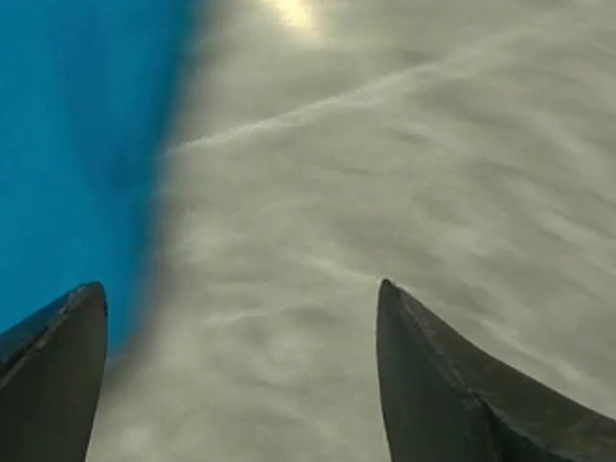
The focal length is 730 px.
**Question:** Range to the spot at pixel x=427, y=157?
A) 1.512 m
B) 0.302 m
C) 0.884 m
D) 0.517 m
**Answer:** B

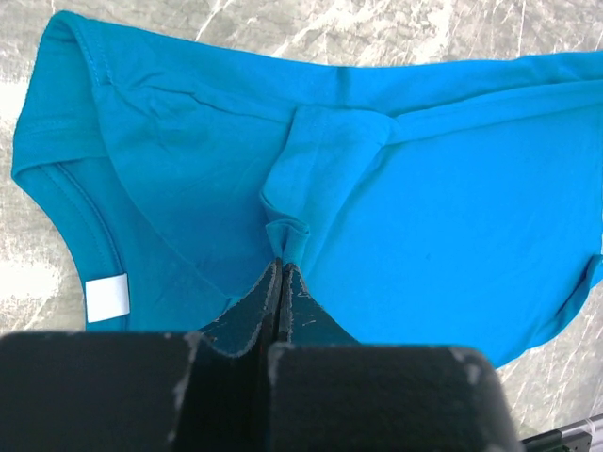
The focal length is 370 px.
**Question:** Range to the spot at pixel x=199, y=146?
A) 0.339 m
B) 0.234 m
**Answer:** B

